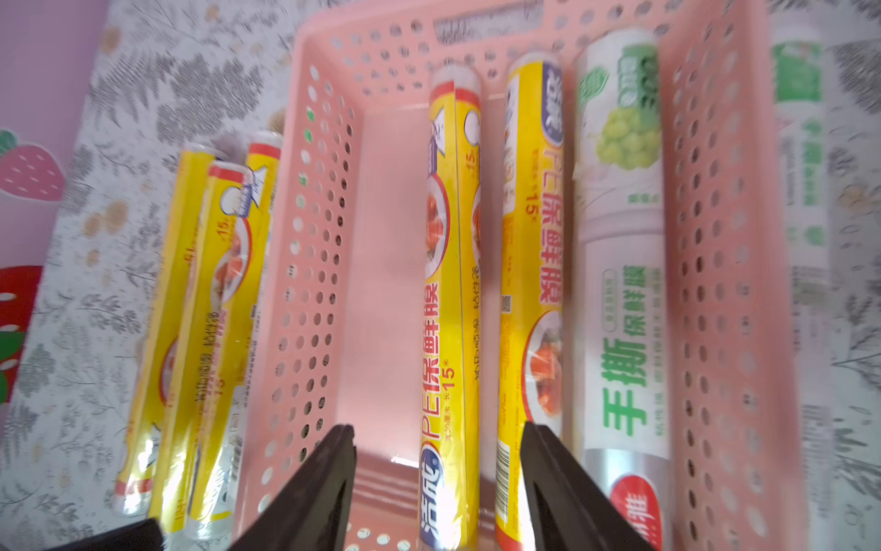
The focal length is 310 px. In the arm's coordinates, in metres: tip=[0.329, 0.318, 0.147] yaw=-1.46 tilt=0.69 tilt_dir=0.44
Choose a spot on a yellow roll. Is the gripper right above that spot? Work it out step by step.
Yellow roll: pixel (447, 333)
Spot straight below the gripper: (481, 387)
Offset right in the image ~ -0.019 m
Offset up in the image ~ 0.031 m
Image right, in the arm's axes = (cos(yaw), sin(yaw)) = (cos(-1.46), sin(-1.46)) = (0.111, -0.994)
Image up, in the arm's axes = (-sin(yaw), cos(yaw)) = (0.994, 0.111)
Move = offset right * image right + offset up * image up = -0.019 * (0.111, -0.994) + 0.031 * (0.994, 0.111) = (0.029, 0.022) m
New position = tip + move = (0.329, 0.318) + (0.029, 0.022) = (0.358, 0.340) m
Length of the move = sqrt(0.029**2 + 0.022**2) = 0.036 m
Lined up (within 0.02 m)? 0.036 >= 0.02, so no
